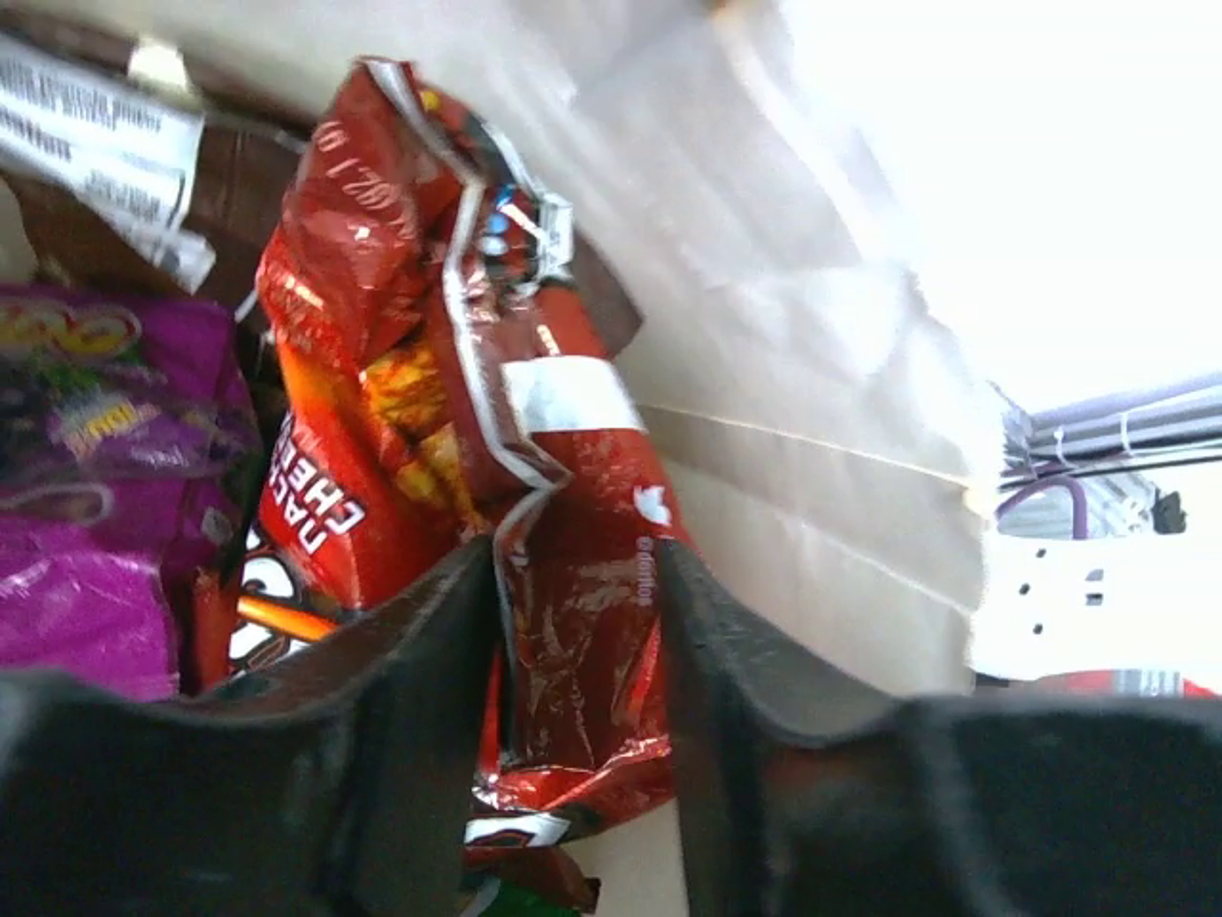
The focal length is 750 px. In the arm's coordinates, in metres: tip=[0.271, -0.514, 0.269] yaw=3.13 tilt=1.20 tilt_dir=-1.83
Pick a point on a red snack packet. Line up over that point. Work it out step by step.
Red snack packet: pixel (556, 497)
Where the gripper would land: (615, 557)
Error right in the image ~ -0.015 m
Error up in the image ~ 0.010 m
Image right, in the arm's axes = (cos(yaw), sin(yaw)) = (cos(3.13), sin(3.13)) = (-1.000, 0.012)
Image up, in the arm's axes = (-sin(yaw), cos(yaw)) = (-0.012, -1.000)
Move = error right * image right + error up * image up = -0.015 * (-1.000, 0.012) + 0.010 * (-0.012, -1.000) = (0.015, -0.010) m
New position = tip + move = (0.271, -0.514) + (0.015, -0.010) = (0.286, -0.524) m
Distance to move = sqrt(0.015**2 + (-0.010)**2) = 0.018 m
Lined up to begin with (within 0.02 m)? 0.018 < 0.02, so yes
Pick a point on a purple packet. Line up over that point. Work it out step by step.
Purple packet: pixel (96, 480)
Where the gripper would land: (615, 557)
Error right in the image ~ -0.097 m
Error up in the image ~ 0.026 m
Image right, in the arm's axes = (cos(yaw), sin(yaw)) = (cos(3.13), sin(3.13)) = (-1.000, 0.012)
Image up, in the arm's axes = (-sin(yaw), cos(yaw)) = (-0.012, -1.000)
Move = error right * image right + error up * image up = -0.097 * (-1.000, 0.012) + 0.026 * (-0.012, -1.000) = (0.097, -0.027) m
New position = tip + move = (0.271, -0.514) + (0.097, -0.027) = (0.368, -0.541) m
Distance to move = sqrt(0.097**2 + (-0.027)**2) = 0.101 m
Lined up to begin with (within 0.02 m)? 0.101 >= 0.02, so no
